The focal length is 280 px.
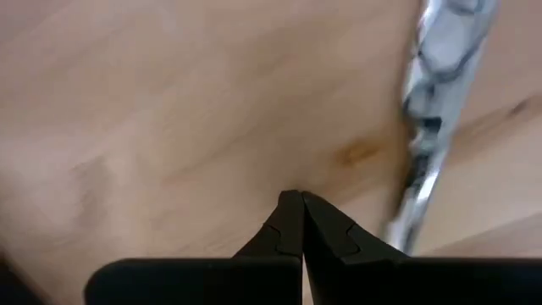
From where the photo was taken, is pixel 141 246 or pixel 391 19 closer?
pixel 391 19

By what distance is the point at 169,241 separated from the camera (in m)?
0.105

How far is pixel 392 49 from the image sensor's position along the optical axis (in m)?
0.084

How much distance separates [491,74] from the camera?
0.085 m

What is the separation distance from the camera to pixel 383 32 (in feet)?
0.272

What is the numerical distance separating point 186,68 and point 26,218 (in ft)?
0.282

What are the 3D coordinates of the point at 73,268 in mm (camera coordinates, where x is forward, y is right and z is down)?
(110, -81, 46)

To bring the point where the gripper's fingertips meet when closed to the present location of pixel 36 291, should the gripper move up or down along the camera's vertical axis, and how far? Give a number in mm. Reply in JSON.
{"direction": "down", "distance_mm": 38}

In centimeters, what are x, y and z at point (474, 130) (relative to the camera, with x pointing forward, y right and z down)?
(9.0, 6.7, -0.8)

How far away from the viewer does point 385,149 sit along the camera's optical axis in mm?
93

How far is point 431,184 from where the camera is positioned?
0.096 m

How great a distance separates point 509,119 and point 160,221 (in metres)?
0.126

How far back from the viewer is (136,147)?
0.095 metres

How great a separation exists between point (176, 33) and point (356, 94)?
0.196ft

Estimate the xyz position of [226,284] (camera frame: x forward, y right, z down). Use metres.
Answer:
(0.035, -0.006, 0.016)

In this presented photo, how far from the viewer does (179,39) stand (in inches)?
3.34

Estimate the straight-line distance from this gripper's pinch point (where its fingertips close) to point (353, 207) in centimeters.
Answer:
2.2

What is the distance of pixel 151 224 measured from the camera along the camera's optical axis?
0.337 feet

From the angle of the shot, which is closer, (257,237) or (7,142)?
(257,237)

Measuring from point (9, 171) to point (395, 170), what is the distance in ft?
0.452

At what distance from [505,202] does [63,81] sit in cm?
15.7

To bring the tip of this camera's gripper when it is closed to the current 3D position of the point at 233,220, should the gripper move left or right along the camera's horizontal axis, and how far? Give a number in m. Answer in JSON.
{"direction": "left", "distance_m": 0.025}

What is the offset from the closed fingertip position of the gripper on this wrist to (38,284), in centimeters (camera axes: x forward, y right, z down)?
(0.3, -10.7, 3.4)

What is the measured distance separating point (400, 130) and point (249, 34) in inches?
2.28

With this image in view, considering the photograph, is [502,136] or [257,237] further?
[502,136]
